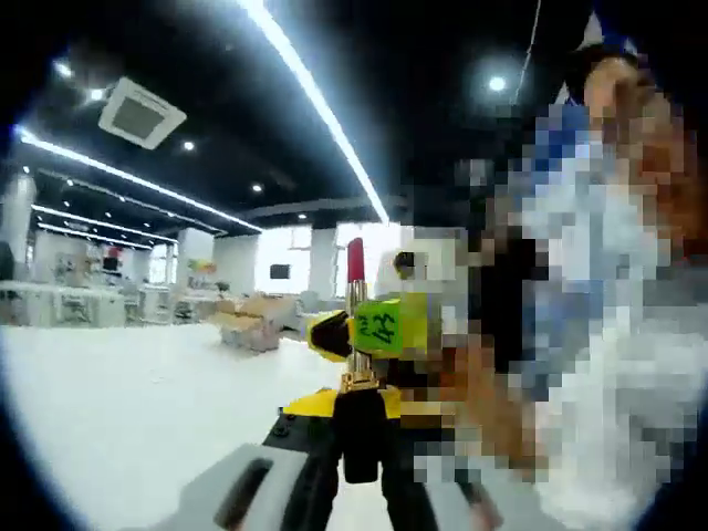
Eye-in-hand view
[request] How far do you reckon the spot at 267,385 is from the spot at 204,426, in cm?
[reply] 22.9
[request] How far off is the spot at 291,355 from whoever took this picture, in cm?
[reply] 75.9
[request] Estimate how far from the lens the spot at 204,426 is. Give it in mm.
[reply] 251
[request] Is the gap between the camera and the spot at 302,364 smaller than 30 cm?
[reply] no
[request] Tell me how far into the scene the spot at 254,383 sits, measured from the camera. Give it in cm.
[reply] 47.9
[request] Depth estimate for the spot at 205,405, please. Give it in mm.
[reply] 316
